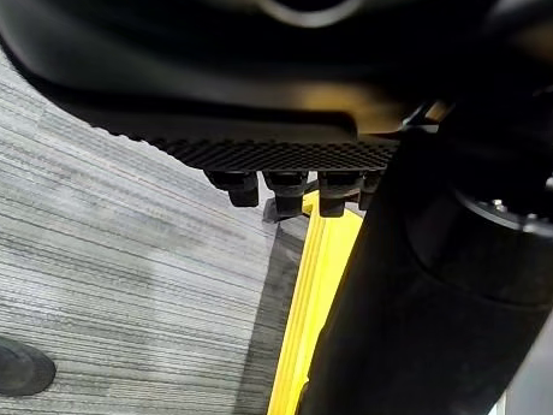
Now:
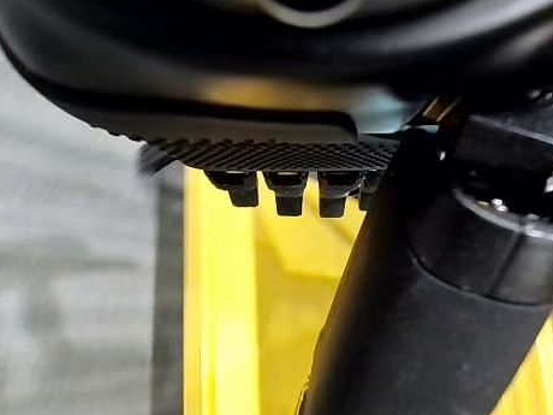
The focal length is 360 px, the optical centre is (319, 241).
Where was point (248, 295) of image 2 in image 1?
hidden
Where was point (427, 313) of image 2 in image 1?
on the gripper
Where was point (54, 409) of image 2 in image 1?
[144, 409]
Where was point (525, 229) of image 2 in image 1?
on the gripper
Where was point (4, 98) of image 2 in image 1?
hidden
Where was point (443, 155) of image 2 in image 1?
on the gripper
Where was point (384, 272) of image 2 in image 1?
on the gripper
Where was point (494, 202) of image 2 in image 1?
on the gripper
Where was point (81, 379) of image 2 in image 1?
[170, 388]
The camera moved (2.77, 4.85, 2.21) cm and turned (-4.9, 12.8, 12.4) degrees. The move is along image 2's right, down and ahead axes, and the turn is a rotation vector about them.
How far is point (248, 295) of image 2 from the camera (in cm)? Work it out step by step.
In image 1: hidden, so can't triangulate
Estimated depth ≈ 50.6 cm
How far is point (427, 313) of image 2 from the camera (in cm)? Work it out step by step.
In image 1: it moves with the camera, so can't triangulate
Estimated depth ≈ 6.1 cm
